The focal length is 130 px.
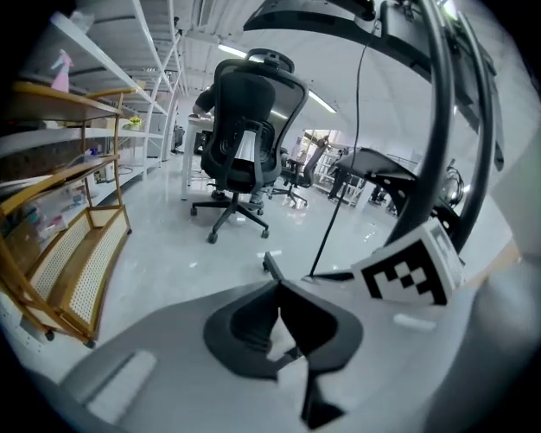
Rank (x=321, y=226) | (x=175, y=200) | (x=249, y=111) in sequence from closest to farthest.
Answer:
(x=249, y=111)
(x=175, y=200)
(x=321, y=226)

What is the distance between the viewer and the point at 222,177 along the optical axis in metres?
0.66

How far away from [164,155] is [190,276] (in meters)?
3.18

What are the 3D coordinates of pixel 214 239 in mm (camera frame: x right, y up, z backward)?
(-330, -138, -733)

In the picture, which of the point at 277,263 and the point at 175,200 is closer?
the point at 277,263

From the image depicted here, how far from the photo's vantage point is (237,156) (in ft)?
2.04

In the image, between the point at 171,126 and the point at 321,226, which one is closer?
the point at 321,226

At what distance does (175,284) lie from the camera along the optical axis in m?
0.45

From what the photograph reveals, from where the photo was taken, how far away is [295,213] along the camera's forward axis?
1.58 m

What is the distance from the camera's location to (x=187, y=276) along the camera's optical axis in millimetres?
504

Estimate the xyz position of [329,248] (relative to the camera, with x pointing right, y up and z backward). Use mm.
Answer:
(503, -274, -1035)

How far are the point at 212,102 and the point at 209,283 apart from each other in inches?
37.77

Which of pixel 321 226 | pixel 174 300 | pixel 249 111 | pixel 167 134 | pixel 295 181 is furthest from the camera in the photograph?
pixel 167 134

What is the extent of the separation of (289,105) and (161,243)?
1057mm

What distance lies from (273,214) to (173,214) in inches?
36.22

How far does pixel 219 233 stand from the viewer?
844 mm

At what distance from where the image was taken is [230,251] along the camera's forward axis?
0.72 metres

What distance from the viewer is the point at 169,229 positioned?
724 millimetres

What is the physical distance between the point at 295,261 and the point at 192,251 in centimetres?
61.4

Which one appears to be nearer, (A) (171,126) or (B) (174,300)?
(B) (174,300)

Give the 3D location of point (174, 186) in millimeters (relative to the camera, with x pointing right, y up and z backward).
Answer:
(-1160, 363, -1350)

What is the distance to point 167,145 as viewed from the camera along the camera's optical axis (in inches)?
89.56

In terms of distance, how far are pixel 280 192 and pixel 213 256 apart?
147.0 cm
